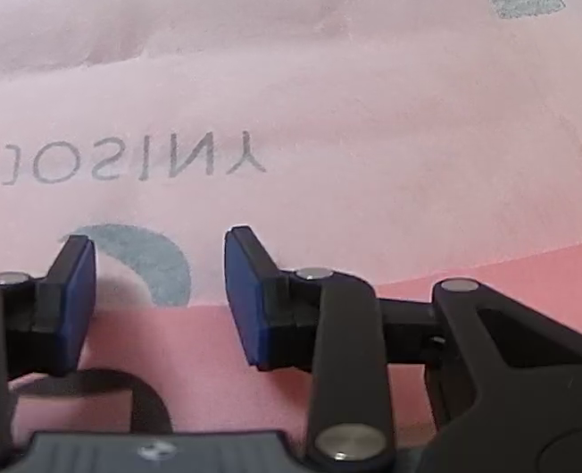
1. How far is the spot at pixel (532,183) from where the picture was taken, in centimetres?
18cm
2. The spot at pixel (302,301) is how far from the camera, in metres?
0.11m
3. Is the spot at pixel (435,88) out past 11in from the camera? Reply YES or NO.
NO
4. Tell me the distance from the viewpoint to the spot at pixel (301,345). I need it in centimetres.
10cm
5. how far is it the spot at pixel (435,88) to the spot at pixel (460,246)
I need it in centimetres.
6cm
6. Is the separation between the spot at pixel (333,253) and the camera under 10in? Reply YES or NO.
YES
